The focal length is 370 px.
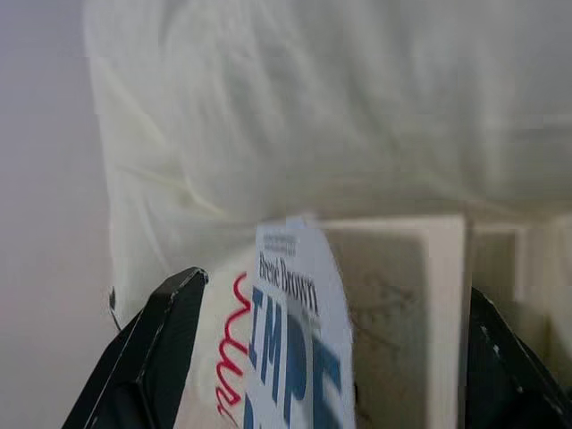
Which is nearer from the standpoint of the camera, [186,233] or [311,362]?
[311,362]

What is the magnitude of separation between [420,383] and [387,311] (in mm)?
18

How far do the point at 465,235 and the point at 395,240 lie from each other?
0.69 inches

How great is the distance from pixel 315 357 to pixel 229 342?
0.13 metres

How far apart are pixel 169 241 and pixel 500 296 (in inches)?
8.02

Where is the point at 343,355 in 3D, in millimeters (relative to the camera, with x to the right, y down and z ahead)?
(11, 30, 76)

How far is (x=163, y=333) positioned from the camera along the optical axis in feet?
0.26

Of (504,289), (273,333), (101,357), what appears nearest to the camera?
(101,357)

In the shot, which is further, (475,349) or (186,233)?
(186,233)

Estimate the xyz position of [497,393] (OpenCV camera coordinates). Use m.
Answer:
(0.042, 0.037, 0.073)

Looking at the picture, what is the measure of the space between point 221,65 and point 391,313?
0.10 m

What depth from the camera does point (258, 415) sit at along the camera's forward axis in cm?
14.4

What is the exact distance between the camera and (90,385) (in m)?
0.07

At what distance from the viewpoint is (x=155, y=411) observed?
2.89 inches

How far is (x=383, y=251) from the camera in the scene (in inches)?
3.89

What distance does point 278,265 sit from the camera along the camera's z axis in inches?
5.28

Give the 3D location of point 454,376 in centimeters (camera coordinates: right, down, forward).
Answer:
(3.7, 3.7, 8.2)

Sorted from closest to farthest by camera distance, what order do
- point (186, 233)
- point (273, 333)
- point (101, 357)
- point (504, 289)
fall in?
point (101, 357) → point (504, 289) → point (273, 333) → point (186, 233)

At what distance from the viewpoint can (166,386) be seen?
3.10 inches

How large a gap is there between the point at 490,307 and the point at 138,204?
233mm

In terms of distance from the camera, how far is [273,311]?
0.14 metres

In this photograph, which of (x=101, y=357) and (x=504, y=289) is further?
(x=504, y=289)

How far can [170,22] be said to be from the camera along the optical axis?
0.464ft
